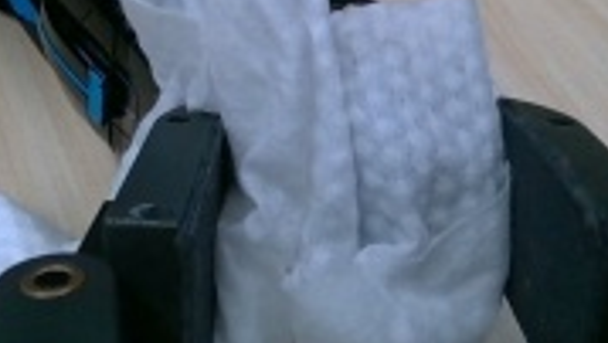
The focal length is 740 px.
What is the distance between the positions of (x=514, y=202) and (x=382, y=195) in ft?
0.054

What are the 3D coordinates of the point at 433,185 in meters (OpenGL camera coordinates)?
(0.015, -0.001, -0.090)

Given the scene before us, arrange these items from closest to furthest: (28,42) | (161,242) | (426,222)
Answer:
(161,242), (426,222), (28,42)

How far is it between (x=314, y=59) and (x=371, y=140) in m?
0.012

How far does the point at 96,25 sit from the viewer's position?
0.147 metres

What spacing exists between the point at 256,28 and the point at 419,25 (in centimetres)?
2.1

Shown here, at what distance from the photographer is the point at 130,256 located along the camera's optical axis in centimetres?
6.9

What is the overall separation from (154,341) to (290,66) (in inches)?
1.39

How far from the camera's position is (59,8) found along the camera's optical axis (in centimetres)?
15.6

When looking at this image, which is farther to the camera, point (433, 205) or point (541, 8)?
point (541, 8)

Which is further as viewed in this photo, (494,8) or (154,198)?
(494,8)

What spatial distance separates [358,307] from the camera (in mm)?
83

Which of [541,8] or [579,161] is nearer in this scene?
[579,161]

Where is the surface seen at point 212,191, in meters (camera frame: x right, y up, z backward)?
(-0.010, -0.002, -0.080)

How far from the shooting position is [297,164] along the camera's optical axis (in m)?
0.087

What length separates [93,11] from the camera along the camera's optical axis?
0.480 feet

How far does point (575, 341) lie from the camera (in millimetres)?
76

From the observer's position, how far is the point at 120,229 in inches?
2.70

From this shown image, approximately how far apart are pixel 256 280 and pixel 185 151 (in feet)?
0.056

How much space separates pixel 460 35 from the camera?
9.3 cm

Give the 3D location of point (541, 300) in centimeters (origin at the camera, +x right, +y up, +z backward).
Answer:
(2.6, -1.4, -8.4)

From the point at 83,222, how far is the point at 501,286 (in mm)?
96

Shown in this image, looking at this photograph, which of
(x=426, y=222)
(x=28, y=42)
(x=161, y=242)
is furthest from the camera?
(x=28, y=42)
